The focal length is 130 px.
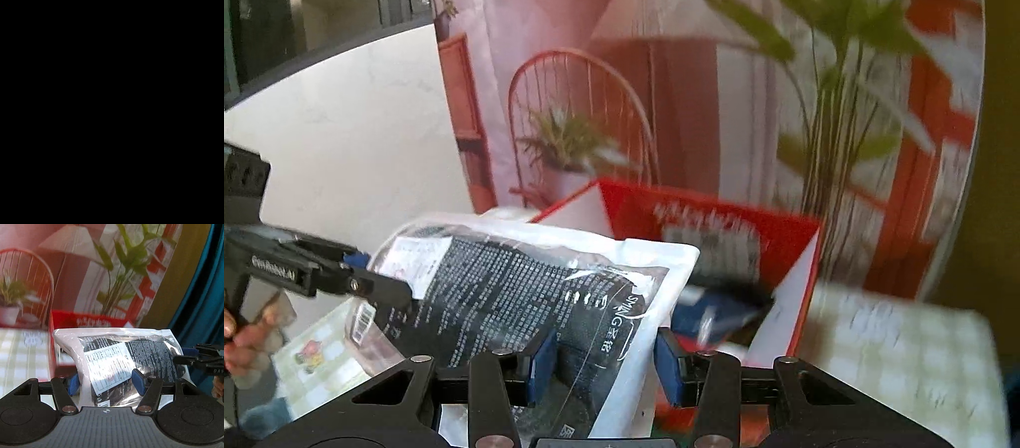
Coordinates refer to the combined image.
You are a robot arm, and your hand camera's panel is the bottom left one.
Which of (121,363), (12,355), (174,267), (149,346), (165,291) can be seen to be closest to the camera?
(121,363)

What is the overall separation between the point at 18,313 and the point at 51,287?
0.188 metres

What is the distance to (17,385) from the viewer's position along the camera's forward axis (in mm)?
251

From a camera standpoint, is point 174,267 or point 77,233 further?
point 174,267

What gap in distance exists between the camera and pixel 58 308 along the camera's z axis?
546mm

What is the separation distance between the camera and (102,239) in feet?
1.351

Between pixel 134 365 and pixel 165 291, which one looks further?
pixel 165 291

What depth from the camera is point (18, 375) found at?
0.277 metres

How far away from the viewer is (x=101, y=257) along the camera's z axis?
0.469 metres

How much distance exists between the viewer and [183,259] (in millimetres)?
594

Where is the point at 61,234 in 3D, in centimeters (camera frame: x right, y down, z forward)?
(-18.3, -38.6, 34.5)

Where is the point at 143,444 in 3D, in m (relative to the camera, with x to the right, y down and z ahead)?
(0.013, 0.041, 0.035)

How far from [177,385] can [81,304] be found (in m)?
0.581

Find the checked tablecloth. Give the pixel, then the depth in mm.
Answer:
(6,358), 294 mm

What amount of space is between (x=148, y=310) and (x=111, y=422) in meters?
0.700

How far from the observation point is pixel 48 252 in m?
0.370

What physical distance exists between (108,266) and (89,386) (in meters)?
0.529

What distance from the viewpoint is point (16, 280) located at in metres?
0.377
